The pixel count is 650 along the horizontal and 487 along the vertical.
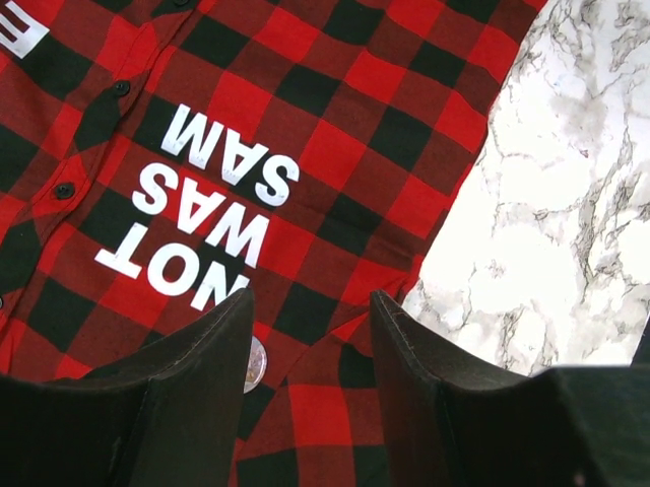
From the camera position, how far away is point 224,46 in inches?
11.47

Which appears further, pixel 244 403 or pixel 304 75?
pixel 304 75

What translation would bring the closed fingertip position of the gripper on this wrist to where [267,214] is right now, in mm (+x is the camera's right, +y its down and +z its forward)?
(-38, -43, 142)

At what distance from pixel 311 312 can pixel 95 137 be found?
0.641ft

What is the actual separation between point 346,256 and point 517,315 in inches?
5.86

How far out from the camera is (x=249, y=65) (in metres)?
0.290

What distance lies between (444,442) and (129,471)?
4.8cm

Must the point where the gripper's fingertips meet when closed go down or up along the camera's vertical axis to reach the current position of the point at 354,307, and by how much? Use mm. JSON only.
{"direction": "down", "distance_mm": 23}

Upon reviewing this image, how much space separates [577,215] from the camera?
0.331 m

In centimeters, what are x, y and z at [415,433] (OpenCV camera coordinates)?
(1.6, 3.3, 7.0)

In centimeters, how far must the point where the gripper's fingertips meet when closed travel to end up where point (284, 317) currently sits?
14.3

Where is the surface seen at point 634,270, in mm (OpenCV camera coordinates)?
(260, 19, 334)

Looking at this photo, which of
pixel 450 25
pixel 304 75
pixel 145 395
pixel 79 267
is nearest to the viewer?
pixel 145 395

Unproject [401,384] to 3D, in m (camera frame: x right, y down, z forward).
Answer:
(0.016, 0.029, 0.084)

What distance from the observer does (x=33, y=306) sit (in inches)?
10.37

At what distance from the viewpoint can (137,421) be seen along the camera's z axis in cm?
5.8

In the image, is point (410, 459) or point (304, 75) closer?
point (410, 459)

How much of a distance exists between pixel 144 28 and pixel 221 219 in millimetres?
149

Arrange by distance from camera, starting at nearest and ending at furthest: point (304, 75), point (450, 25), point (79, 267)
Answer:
1. point (79, 267)
2. point (304, 75)
3. point (450, 25)

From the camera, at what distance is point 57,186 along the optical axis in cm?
27.2

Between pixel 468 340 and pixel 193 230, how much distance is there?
0.747 feet

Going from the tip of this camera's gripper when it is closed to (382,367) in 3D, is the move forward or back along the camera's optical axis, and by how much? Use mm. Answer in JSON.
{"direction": "back", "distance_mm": 39}

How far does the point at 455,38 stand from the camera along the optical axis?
0.324 m

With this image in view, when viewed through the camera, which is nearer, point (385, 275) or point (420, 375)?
point (420, 375)

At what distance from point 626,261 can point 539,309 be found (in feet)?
0.296

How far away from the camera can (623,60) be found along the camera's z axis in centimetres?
34.6

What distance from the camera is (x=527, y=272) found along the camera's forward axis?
0.323m
